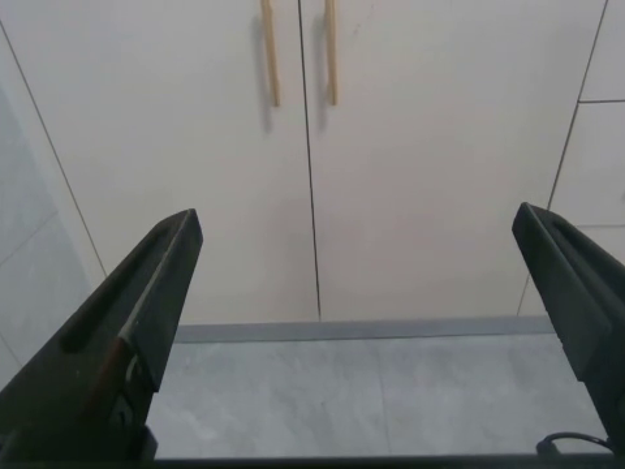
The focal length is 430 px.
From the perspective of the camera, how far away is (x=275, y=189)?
2.188 feet

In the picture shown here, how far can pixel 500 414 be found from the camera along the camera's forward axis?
77.2 centimetres

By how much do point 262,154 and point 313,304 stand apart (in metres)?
0.317

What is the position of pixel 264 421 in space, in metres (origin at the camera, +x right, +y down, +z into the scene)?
(-0.090, 0.353, 0.788)

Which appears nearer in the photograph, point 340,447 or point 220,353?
point 340,447

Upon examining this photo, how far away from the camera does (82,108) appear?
60.0 centimetres

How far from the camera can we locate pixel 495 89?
0.569 m

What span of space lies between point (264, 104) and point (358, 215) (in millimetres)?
229

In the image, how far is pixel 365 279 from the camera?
770mm

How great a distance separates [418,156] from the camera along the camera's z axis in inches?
24.75

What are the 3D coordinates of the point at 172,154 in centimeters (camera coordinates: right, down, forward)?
(-20.9, -11.9, 63.6)

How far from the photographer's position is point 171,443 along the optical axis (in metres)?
0.762

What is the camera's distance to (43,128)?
617mm

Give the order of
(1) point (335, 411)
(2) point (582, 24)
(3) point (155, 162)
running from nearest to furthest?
1. (2) point (582, 24)
2. (3) point (155, 162)
3. (1) point (335, 411)

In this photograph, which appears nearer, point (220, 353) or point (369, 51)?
point (369, 51)

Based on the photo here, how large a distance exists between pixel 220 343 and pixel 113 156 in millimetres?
467

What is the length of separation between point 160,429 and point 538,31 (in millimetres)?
891
